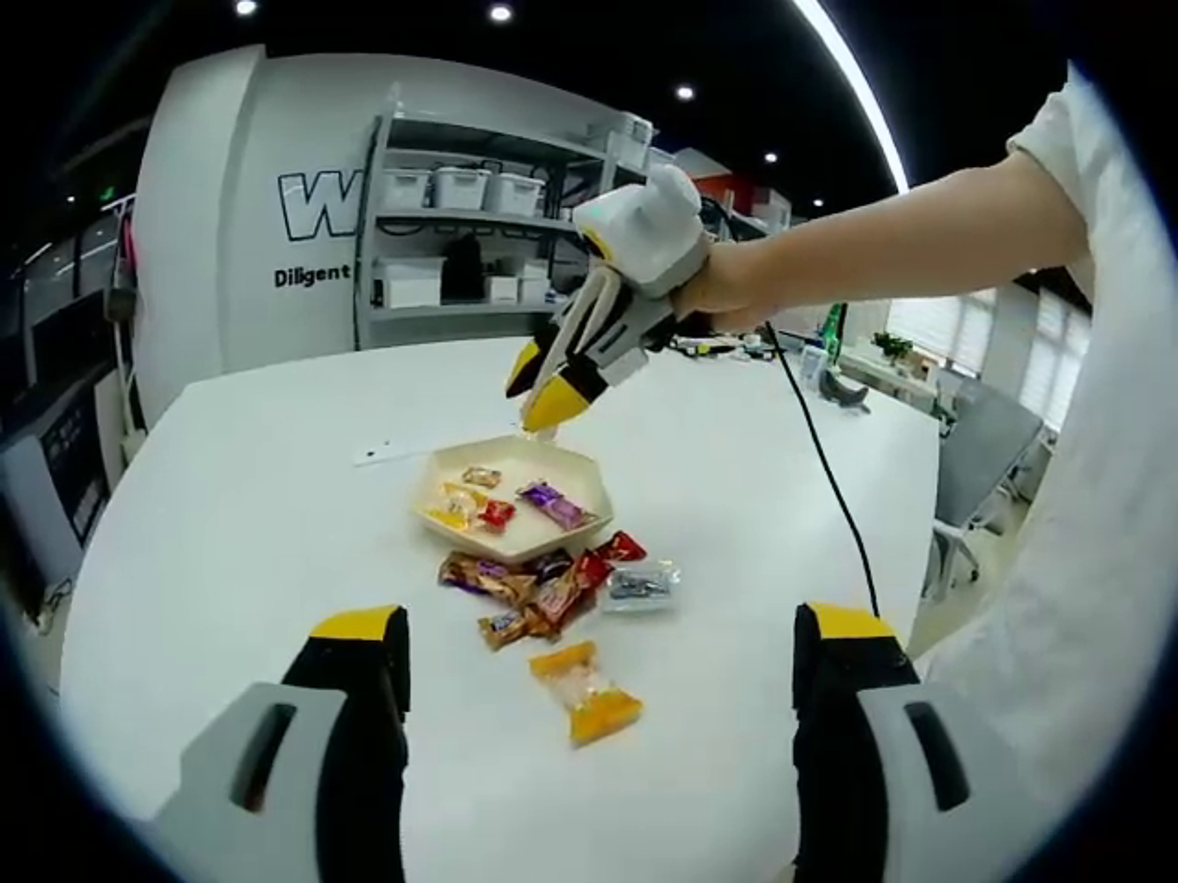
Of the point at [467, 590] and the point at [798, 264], the point at [798, 264] is higher.
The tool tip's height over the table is 16 cm.
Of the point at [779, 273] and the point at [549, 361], the point at [549, 361] is lower.
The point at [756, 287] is 26 cm above the table.
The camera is 26 cm above the table.
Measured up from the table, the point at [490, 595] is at 0 cm.
